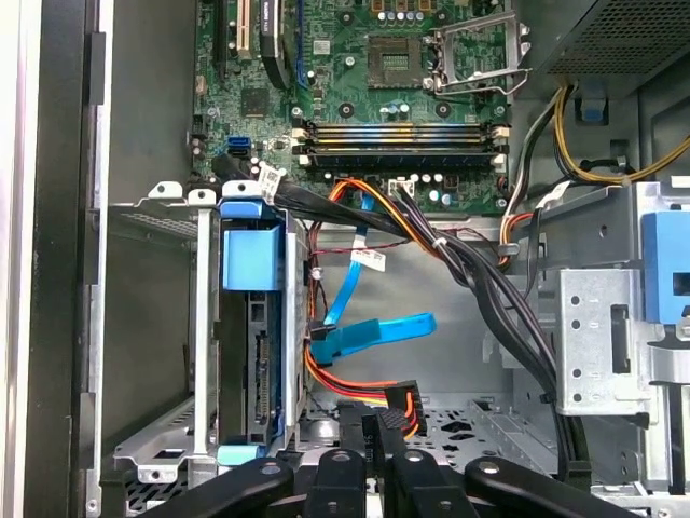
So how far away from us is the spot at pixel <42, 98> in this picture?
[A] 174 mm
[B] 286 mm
[A]
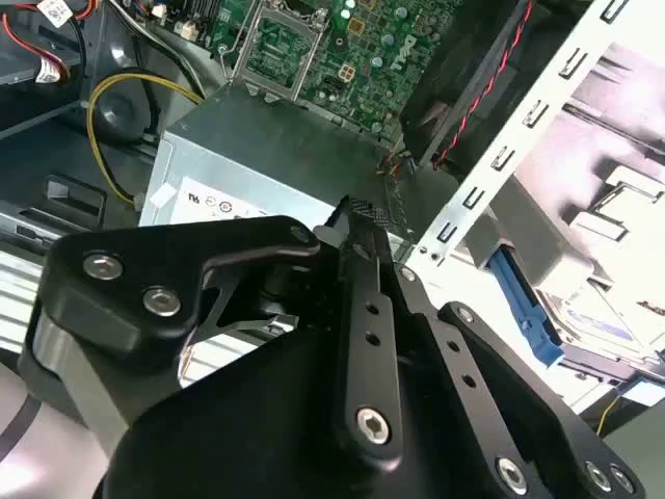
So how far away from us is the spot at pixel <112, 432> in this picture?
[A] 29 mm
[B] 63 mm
[B]
